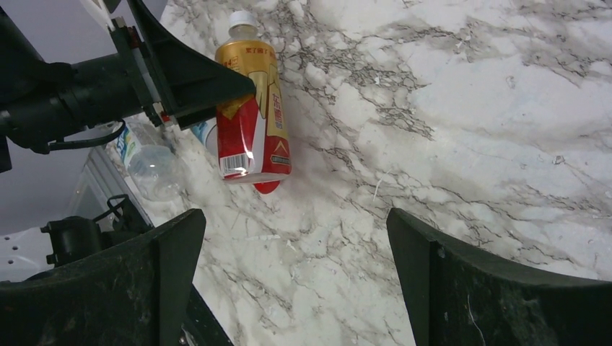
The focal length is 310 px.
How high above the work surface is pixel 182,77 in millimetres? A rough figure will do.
160 millimetres
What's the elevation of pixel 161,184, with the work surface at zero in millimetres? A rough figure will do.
35 millimetres
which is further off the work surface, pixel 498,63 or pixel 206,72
pixel 206,72
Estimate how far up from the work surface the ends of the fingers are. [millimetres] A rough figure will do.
205 millimetres
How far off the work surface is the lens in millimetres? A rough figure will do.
329 millimetres
